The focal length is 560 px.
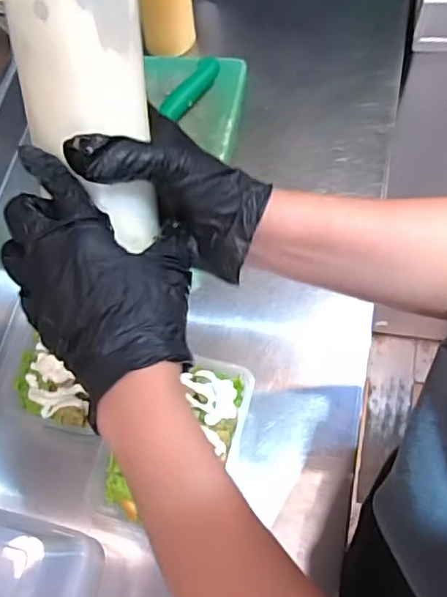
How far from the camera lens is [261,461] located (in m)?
0.511

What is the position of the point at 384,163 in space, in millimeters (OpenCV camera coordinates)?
(176, -143, 685)

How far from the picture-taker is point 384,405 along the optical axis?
1.344m

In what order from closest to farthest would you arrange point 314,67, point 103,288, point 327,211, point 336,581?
point 103,288 < point 327,211 < point 336,581 < point 314,67

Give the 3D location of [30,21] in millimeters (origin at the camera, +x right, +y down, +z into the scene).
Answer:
(-104, -142, 313)

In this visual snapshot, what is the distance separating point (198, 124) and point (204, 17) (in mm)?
189

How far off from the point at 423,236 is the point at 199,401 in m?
0.232

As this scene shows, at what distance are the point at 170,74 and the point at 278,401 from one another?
0.454 m

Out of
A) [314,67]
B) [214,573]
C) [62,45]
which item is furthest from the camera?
[314,67]

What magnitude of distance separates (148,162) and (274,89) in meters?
0.482

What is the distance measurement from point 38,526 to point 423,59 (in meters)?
0.727

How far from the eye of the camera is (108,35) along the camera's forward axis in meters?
0.321

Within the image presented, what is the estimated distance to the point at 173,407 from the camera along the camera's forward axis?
0.261 meters

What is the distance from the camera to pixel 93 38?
318mm

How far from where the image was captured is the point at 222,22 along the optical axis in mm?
810

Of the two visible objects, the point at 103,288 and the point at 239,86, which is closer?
the point at 103,288

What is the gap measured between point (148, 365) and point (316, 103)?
561 millimetres

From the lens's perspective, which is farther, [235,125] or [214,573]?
[235,125]

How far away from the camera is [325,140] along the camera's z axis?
0.713m

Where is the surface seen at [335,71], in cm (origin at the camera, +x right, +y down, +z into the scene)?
(13.2, -27.0, 76.5)

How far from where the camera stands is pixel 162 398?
0.262m

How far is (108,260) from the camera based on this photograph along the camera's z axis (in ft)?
0.922

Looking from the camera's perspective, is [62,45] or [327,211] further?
[327,211]
